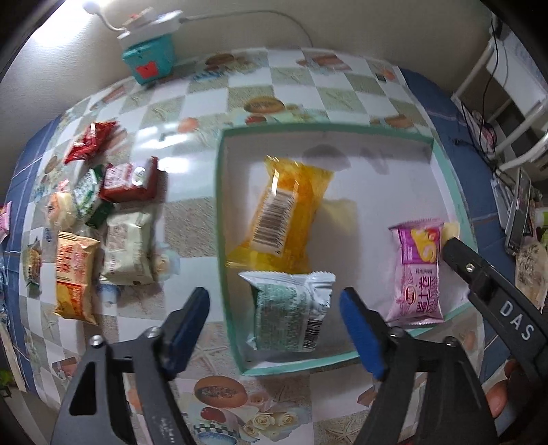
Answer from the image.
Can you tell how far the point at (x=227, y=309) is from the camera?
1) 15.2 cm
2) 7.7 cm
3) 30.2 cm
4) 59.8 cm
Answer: 1)
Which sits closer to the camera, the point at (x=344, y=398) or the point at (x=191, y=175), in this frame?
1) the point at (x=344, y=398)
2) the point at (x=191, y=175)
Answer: 1)
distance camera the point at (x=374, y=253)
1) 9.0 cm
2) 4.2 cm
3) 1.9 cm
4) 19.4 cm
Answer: 4)
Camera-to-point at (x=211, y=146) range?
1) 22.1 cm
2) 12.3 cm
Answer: 1)
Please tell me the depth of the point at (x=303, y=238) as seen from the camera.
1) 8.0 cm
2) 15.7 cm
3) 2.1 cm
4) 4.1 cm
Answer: 2)
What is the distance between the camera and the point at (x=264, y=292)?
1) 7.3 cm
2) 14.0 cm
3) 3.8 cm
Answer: 2)
